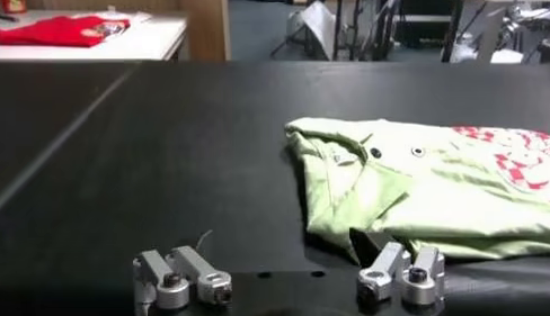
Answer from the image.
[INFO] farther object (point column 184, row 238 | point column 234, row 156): Point column 234, row 156
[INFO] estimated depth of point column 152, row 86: 647 mm
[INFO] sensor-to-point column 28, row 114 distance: 545 mm
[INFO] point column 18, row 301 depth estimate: 275 mm
